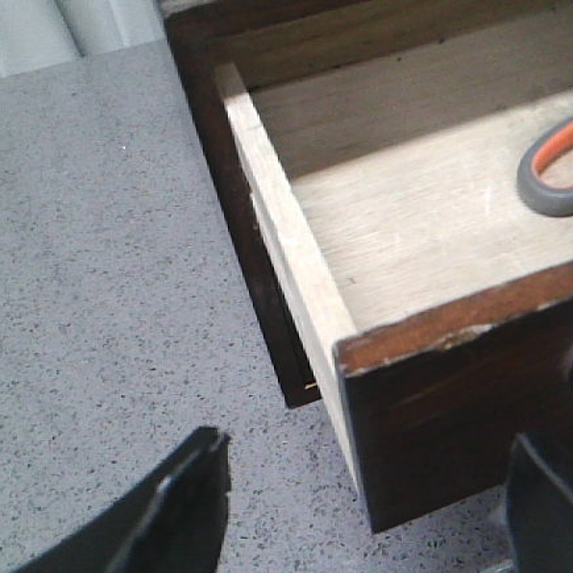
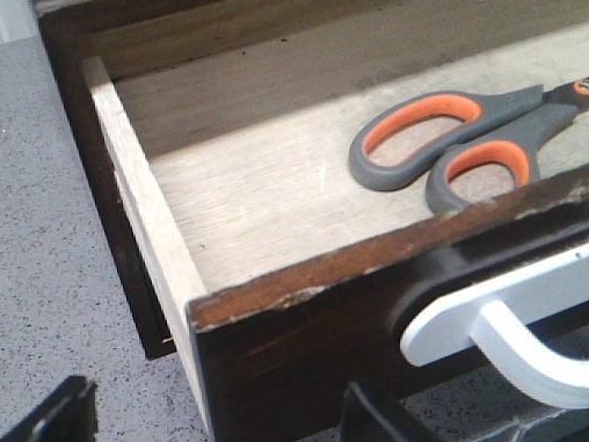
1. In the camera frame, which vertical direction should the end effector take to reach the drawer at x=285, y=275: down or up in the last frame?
Up.
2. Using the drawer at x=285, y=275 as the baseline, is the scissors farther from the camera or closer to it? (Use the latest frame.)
Farther.
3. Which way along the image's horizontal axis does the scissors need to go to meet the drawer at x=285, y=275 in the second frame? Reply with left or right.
Left.
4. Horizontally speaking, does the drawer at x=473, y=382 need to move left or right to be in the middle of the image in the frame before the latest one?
Left.
